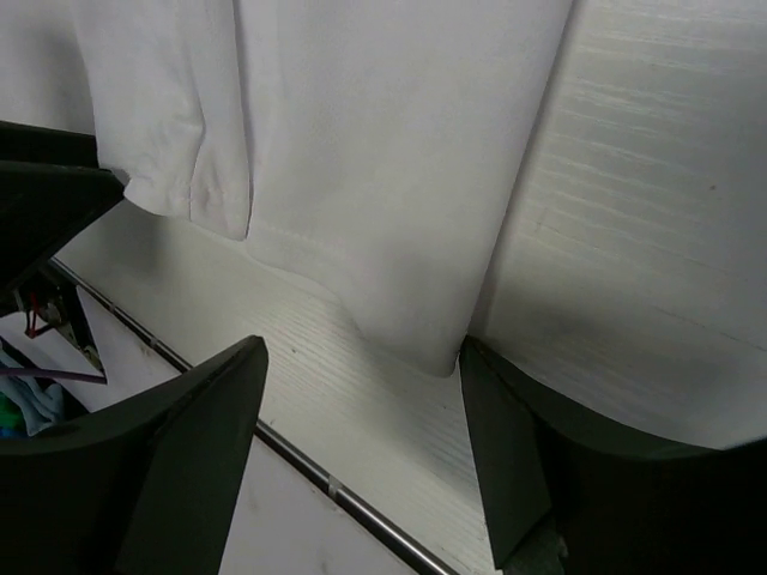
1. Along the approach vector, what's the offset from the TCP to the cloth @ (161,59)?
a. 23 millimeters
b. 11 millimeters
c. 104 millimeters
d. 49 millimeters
c
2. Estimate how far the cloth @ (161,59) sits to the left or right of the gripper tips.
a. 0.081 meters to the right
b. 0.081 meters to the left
b
